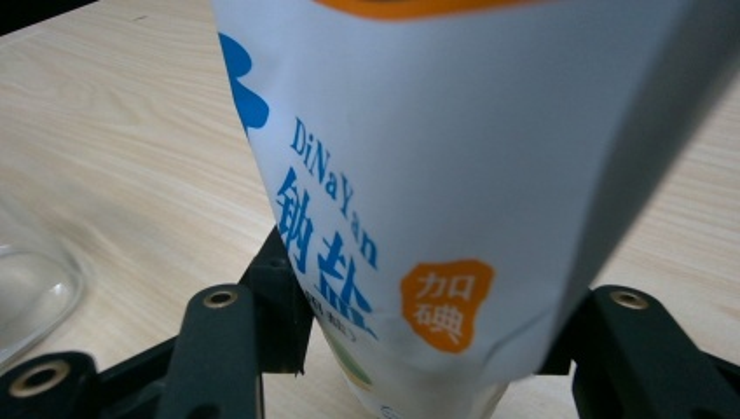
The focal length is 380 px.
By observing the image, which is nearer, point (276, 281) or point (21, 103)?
point (276, 281)

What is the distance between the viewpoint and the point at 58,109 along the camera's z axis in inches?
11.83

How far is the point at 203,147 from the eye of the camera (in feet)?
0.83

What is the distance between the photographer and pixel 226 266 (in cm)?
18.6

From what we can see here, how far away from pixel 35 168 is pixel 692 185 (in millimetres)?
400

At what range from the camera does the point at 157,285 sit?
18.1cm

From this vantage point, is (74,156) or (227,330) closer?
(227,330)

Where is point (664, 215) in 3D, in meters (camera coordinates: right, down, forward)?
(0.150, 0.003, 0.192)

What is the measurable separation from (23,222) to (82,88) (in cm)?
16.1

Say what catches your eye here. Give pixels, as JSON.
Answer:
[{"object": "white salt bag", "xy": [452, 175]}]

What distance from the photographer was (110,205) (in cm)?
22.2

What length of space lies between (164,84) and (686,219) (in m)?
0.37

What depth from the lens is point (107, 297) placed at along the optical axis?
17.8 cm

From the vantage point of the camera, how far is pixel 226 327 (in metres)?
0.06

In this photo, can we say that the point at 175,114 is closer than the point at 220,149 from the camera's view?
No

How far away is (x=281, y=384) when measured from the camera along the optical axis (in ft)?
0.48

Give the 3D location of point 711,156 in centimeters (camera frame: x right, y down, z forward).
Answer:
(20.0, -3.1, 22.0)

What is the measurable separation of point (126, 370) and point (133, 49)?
0.41 m
